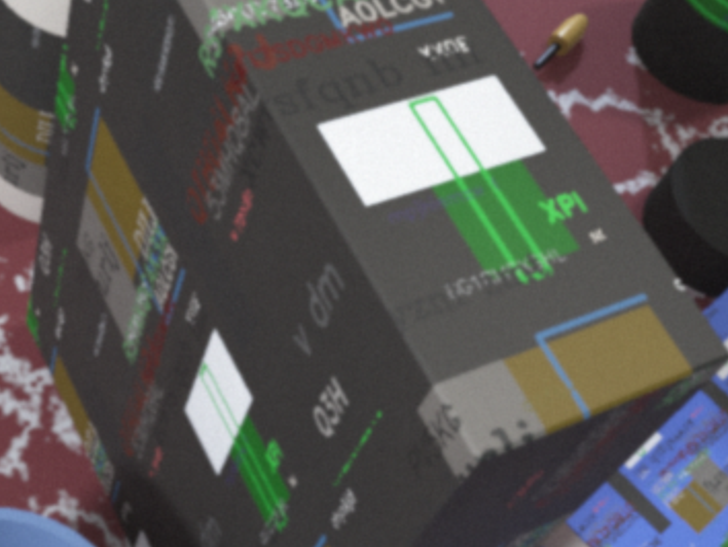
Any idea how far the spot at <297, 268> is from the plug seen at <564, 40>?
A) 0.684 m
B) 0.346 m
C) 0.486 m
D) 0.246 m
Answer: B)
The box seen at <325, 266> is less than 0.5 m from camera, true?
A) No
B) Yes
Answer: B)
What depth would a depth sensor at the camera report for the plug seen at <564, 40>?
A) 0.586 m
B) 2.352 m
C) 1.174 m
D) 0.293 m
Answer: A)
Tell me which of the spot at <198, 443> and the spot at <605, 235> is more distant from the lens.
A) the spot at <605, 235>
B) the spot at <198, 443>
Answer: B)
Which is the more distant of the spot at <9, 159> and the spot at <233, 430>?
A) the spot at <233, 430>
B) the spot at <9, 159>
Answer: B)
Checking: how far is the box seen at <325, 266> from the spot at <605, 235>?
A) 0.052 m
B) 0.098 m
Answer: A)
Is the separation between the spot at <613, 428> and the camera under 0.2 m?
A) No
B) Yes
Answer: A)
